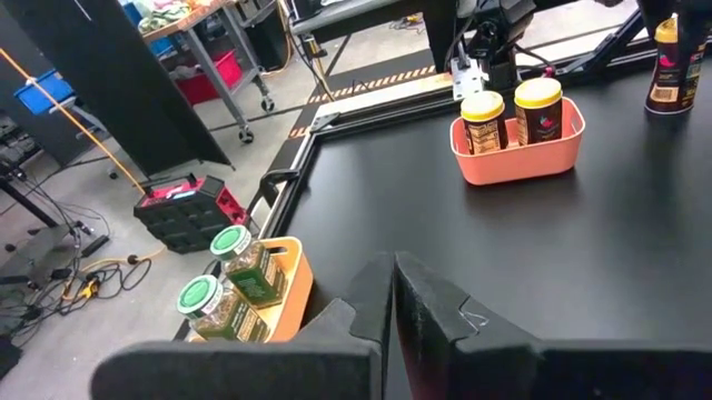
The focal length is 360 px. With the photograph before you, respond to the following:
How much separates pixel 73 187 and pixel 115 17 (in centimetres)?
239.9

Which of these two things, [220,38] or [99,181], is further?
[99,181]

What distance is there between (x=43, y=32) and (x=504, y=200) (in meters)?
3.28

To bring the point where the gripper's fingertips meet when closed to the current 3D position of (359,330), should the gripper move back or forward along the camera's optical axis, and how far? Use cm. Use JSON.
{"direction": "back", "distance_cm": 4.9}

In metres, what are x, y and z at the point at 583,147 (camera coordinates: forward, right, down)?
(0.472, 0.296, -0.074)

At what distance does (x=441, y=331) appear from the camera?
62 mm

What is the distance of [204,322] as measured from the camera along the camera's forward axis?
34.4 centimetres

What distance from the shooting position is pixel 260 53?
3.84 m

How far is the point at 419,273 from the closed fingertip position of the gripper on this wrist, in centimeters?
2.2

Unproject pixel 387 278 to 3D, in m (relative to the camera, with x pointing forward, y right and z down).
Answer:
(0.085, 0.007, 0.018)

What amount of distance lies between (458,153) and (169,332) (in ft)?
5.78

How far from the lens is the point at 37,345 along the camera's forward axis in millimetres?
2008

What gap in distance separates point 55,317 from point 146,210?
96.0 cm

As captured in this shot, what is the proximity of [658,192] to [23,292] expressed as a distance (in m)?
3.40

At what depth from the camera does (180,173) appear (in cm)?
301.4

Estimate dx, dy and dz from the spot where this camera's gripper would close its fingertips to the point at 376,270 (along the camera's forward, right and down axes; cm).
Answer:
(-1.9, -0.6, -0.2)

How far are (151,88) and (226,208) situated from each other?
4.248 ft

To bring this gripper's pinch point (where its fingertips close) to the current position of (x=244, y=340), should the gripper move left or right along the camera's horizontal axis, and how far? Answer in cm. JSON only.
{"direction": "left", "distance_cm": 12.9}

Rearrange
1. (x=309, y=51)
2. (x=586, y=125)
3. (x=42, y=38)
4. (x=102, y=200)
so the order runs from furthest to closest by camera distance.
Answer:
(x=102, y=200) → (x=42, y=38) → (x=309, y=51) → (x=586, y=125)

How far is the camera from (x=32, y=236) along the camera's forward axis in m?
2.92

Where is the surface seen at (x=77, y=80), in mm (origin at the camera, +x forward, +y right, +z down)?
(2678, -2117, -924)

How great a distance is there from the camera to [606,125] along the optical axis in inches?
19.24

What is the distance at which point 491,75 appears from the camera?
614 mm

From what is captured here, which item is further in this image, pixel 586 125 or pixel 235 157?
pixel 235 157

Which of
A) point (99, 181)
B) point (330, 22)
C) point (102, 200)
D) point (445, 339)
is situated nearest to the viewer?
point (445, 339)

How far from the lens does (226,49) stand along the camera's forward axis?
3.25m

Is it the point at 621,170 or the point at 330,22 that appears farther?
the point at 330,22
